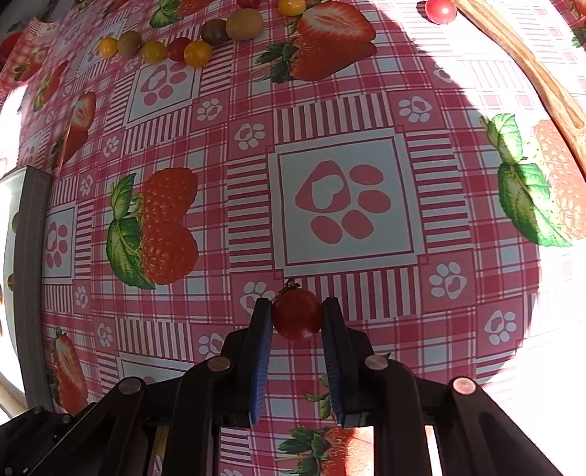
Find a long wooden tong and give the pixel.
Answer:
(536, 69)

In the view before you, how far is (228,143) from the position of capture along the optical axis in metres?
0.168

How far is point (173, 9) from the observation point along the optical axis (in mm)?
214

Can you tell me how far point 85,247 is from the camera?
192 millimetres

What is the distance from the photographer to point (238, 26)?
16.3cm

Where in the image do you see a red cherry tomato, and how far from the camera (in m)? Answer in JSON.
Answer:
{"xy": [297, 314], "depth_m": 0.113}

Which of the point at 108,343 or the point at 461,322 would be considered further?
the point at 108,343

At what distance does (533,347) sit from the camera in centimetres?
10.9

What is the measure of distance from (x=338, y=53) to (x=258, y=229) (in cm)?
12.2

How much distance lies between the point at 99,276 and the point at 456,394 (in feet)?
0.732

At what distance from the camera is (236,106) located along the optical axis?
17.1cm

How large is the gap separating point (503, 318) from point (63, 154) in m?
0.376

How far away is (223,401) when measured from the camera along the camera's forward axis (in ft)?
0.225

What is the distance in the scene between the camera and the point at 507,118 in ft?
0.415

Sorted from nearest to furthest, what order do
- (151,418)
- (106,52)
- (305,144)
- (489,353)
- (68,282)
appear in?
(151,418), (489,353), (305,144), (68,282), (106,52)

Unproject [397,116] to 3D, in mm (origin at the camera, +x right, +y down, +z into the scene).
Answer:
(57, -66, 144)

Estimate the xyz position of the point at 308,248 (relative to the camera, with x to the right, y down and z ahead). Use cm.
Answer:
(0.8, 0.5, 14.7)

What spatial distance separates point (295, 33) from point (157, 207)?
15.2cm

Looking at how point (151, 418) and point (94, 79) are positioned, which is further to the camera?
point (94, 79)
